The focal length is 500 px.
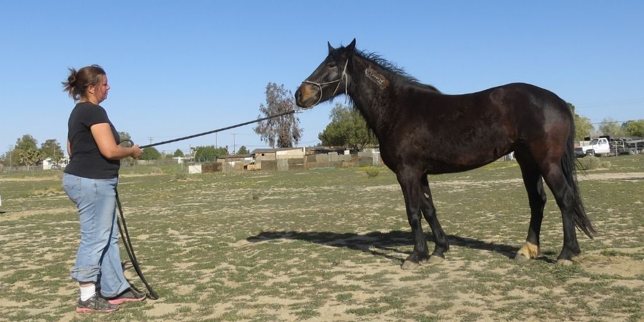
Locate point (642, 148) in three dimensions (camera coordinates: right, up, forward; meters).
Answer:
(34.78, 1.40, 54.41)

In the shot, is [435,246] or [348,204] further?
[348,204]

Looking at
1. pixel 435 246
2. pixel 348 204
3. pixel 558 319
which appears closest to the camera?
pixel 558 319

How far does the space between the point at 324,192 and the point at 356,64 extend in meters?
14.1

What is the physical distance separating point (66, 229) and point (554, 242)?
10.5 metres

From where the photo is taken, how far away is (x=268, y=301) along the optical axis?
4922 millimetres

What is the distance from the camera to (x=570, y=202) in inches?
233

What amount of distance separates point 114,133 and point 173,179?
111 feet

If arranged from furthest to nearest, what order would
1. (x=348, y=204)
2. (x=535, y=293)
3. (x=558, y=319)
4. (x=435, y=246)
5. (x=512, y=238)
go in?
(x=348, y=204) > (x=512, y=238) > (x=435, y=246) > (x=535, y=293) > (x=558, y=319)

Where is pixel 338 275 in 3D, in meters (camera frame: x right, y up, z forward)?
(0.19, -1.35, 5.88)

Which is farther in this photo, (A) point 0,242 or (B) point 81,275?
(A) point 0,242

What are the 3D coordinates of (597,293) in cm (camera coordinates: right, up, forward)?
(252, -121, 459)

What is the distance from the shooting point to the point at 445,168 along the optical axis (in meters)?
6.34

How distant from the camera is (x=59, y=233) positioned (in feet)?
36.6

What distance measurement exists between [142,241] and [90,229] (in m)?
4.96

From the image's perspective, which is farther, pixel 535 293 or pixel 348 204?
pixel 348 204

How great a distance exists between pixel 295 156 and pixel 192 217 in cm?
5137

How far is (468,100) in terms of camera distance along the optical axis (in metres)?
6.24

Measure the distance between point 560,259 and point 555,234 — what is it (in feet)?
7.57

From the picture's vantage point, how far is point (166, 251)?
8234 millimetres

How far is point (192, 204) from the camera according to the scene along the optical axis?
1831 cm

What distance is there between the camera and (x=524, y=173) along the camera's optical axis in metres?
6.64

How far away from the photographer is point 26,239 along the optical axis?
10.5 metres
